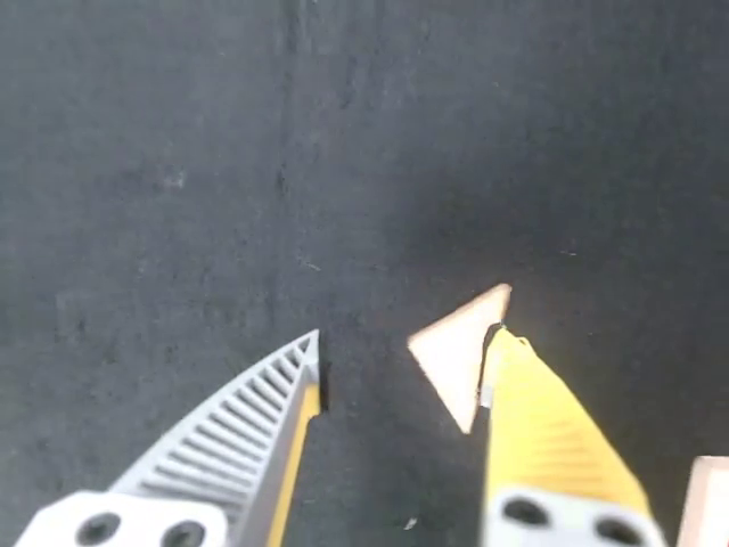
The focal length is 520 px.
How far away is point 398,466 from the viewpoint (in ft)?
0.536

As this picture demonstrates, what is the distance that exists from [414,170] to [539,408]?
7.4 centimetres

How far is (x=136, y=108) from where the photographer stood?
14.6cm

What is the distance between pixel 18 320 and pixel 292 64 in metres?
0.113

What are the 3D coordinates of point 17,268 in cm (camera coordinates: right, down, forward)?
(-10.0, 0.1, 15.5)

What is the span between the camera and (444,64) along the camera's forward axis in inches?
5.52

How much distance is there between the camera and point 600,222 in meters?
0.146

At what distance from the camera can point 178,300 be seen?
0.510 ft

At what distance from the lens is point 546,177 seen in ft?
0.474

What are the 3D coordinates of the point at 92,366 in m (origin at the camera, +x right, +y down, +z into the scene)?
(-0.080, 0.031, 0.160)

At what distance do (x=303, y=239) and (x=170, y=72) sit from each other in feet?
0.192

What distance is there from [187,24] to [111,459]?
0.439 feet

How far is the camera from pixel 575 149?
14.3 cm

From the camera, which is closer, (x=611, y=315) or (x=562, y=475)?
(x=562, y=475)

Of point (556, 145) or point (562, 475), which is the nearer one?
point (562, 475)

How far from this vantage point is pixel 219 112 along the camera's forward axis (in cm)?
14.5

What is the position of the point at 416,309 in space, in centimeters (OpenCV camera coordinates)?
(1.9, 1.3, 15.3)

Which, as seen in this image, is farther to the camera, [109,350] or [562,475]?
[109,350]

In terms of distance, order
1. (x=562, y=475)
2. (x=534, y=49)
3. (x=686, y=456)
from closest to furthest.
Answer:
(x=562, y=475)
(x=534, y=49)
(x=686, y=456)

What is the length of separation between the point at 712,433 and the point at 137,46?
0.202 m

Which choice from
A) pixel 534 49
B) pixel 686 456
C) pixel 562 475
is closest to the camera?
pixel 562 475

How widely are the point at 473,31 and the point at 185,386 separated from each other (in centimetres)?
13.2

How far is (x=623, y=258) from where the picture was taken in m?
0.148
